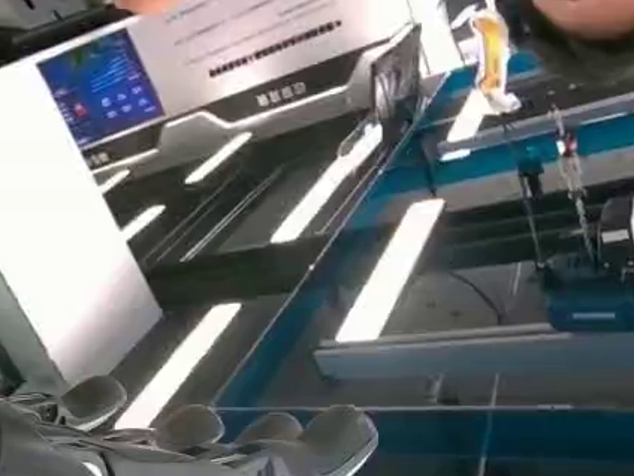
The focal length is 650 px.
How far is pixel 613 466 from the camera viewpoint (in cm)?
225.4

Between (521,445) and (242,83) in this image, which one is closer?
(521,445)

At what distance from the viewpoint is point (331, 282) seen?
383.5 centimetres

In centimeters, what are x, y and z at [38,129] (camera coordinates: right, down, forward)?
(-166.0, -65.4, 366.4)

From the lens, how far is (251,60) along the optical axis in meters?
7.881

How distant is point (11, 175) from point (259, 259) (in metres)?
1.893

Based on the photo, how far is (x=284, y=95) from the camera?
26.307 feet

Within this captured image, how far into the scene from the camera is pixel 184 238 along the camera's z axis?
6.402m

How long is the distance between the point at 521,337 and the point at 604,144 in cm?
229.1

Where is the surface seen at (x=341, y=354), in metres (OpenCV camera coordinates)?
(0.094, 0.498, 2.821)

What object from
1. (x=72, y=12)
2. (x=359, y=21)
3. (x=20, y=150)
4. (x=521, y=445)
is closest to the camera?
(x=72, y=12)

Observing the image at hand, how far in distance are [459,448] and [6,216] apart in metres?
2.543

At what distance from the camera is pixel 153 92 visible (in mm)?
8013

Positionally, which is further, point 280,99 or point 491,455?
point 280,99

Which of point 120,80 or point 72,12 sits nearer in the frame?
point 72,12

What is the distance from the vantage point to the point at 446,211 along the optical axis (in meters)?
4.057

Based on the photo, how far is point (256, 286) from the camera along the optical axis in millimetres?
4488

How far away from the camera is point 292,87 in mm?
7943

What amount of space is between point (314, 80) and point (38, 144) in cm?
469.1

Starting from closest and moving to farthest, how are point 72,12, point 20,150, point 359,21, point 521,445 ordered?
point 72,12, point 521,445, point 20,150, point 359,21

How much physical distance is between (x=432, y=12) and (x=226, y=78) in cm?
248.4

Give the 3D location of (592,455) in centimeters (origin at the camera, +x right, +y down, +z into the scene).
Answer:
(87.6, 70.8, 224.8)

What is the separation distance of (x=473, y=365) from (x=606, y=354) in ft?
1.496
